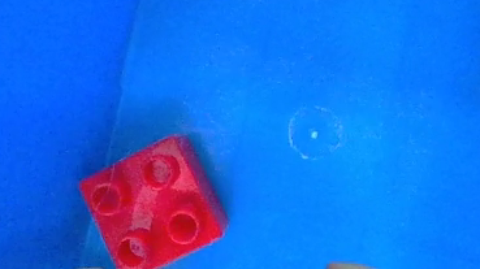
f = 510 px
Question: Planning a pinch grasp: is the small red brick at [154, 208] narrower than the 6 cm finger gap?
Answer: Yes.

Question: Tell me the distance from the viewpoint to the small red brick at [154, 208]. Report lengths in centimeters.
Answer: 14.3

